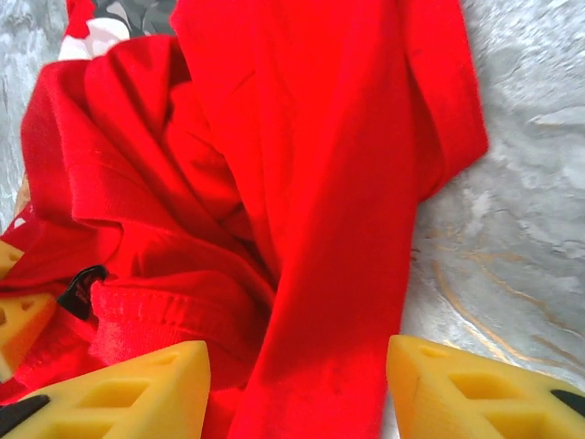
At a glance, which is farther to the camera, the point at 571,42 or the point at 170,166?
the point at 170,166

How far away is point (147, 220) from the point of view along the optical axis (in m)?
0.140

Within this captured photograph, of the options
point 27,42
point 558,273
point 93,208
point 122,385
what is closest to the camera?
point 122,385

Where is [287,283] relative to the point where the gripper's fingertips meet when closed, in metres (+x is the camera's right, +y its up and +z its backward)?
(-0.003, 0.014, -0.026)

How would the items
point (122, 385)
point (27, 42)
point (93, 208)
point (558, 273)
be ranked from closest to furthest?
point (122, 385) → point (558, 273) → point (93, 208) → point (27, 42)

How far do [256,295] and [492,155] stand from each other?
10.9cm

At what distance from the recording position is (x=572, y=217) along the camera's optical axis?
11.4 centimetres

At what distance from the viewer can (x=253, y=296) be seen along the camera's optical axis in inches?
6.20

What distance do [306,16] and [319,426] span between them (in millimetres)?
153

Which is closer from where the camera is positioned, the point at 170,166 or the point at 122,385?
the point at 122,385

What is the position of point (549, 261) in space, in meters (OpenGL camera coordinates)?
(0.085, -0.014, -0.117)

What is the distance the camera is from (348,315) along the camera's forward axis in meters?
0.131

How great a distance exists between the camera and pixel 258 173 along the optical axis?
13.9 centimetres

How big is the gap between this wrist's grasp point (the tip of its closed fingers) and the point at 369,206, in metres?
0.056

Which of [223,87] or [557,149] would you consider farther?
[223,87]

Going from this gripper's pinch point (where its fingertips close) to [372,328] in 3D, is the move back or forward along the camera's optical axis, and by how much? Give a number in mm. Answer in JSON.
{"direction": "forward", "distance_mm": 40}

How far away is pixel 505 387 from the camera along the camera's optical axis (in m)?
0.068

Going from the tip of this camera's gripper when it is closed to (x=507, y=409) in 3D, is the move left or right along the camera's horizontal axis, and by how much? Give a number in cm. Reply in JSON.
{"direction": "right", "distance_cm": 3.4}

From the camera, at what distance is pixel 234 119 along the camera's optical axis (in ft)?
0.454

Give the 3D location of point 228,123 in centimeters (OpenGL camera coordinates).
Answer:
(-2.5, 3.7, -13.9)

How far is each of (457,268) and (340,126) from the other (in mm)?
69

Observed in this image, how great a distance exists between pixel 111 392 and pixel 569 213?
138 mm

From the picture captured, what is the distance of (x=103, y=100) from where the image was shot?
14.8cm

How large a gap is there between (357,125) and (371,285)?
5.7 cm

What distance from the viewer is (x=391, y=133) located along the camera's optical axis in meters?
0.122

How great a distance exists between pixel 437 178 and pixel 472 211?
0.058 feet

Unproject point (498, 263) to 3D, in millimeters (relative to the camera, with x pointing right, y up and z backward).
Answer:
(72, -16, -125)
